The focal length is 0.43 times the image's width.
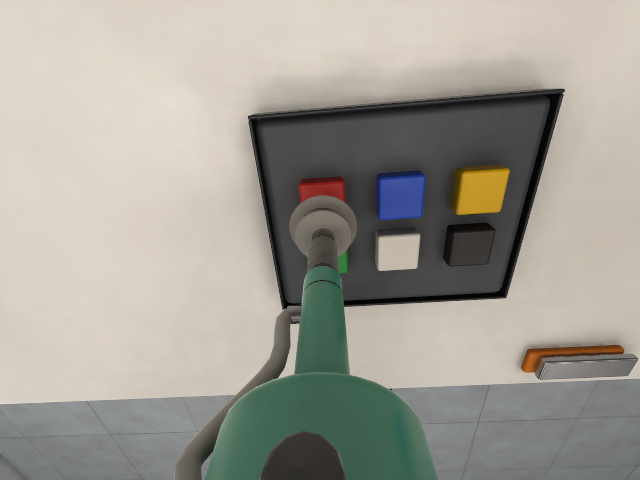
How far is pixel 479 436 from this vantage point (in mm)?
1880

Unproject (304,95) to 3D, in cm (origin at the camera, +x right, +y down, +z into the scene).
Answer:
(-1.2, -11.3, 22.5)

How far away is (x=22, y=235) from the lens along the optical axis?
28.6cm

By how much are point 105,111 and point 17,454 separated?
10.320 ft

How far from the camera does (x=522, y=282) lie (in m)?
0.306

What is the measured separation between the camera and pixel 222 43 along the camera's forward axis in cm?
21.0

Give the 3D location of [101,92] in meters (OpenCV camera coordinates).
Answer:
(-0.172, -0.116, 0.226)

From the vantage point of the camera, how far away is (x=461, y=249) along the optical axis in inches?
9.67

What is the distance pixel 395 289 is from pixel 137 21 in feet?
0.985

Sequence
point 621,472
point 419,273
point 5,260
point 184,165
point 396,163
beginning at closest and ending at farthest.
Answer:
point 396,163 → point 184,165 → point 419,273 → point 5,260 → point 621,472

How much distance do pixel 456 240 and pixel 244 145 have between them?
0.643 ft

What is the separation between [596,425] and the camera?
181.0 centimetres

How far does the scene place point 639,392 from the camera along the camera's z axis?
165.6 centimetres

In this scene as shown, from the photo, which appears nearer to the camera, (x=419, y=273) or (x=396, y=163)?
(x=396, y=163)

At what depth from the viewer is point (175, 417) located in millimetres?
1819

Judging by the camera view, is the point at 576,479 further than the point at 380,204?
Yes

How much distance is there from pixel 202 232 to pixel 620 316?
46.8cm

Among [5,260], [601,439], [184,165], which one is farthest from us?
[601,439]

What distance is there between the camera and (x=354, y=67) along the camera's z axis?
216 millimetres

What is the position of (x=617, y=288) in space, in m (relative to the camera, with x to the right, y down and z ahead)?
(0.319, 0.052, 0.308)

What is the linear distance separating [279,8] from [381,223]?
0.176 metres

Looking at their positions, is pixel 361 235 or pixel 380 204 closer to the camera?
pixel 380 204

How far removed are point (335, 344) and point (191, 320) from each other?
0.295m
